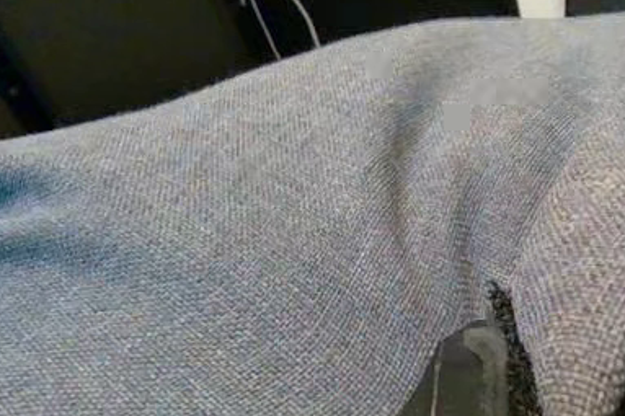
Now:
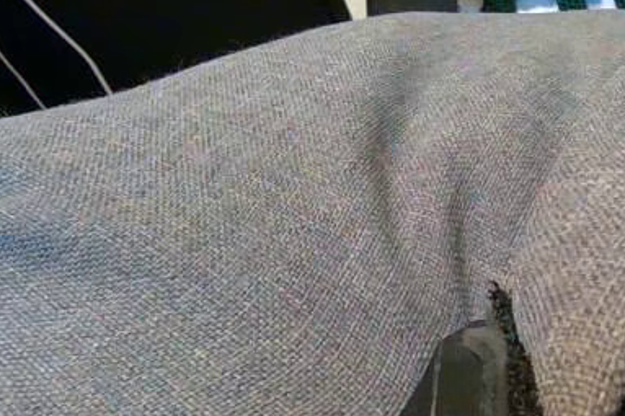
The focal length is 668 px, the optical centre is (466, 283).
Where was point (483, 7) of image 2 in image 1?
out of view
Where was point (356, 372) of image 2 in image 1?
moved
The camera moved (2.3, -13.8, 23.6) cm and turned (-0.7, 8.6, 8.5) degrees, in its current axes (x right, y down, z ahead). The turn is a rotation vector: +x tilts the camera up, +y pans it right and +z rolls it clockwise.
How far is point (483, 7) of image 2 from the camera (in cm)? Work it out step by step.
Match in image 1: out of view, so can't triangulate
Depth by eye ~ 41.7 cm
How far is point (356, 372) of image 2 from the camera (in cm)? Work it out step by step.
Match in image 1: it moved, so can't triangulate
Depth by eye ~ 9.7 cm
